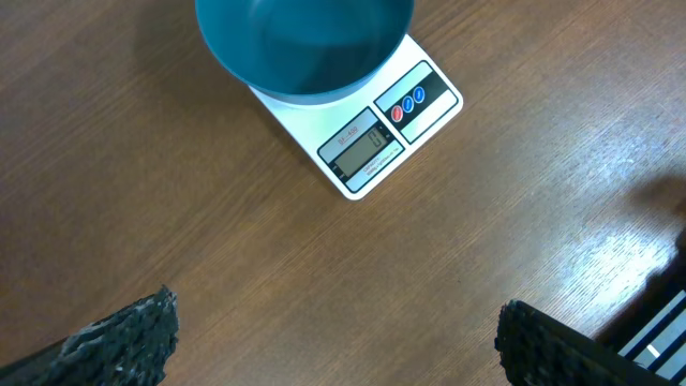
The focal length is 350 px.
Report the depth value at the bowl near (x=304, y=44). 33 cm.
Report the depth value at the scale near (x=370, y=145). 34 cm.
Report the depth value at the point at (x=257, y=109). 36 cm.
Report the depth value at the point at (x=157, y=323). 9 cm.
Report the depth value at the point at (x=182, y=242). 34 cm.
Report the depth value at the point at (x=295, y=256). 34 cm.
